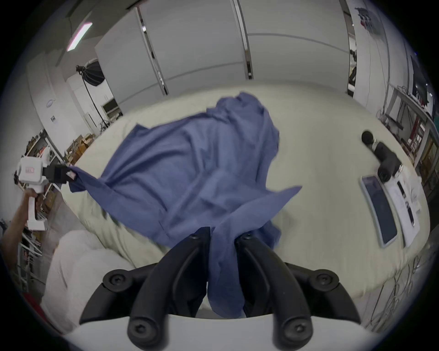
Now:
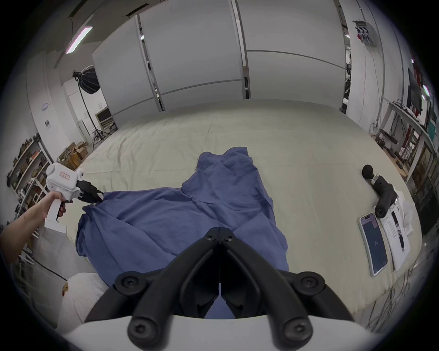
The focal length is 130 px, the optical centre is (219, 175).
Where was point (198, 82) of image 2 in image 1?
[201, 66]
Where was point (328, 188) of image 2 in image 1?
[323, 146]
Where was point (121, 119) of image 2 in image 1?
[126, 107]
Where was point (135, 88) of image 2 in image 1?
[140, 76]
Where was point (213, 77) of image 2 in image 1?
[215, 61]
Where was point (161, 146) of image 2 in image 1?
[162, 120]
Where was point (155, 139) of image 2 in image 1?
[158, 115]
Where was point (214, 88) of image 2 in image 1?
[217, 72]
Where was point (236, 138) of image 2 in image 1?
hidden
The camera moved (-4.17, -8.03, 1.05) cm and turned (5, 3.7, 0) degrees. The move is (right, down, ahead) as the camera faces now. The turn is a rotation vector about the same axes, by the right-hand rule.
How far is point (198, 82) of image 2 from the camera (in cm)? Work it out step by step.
In image 1: (201, 66)
Lens distortion: too large to triangulate
Depth: about 112.9 cm
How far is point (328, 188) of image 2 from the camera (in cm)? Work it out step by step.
In image 1: (323, 146)
Lens distortion: too large to triangulate
Depth: about 24.9 cm
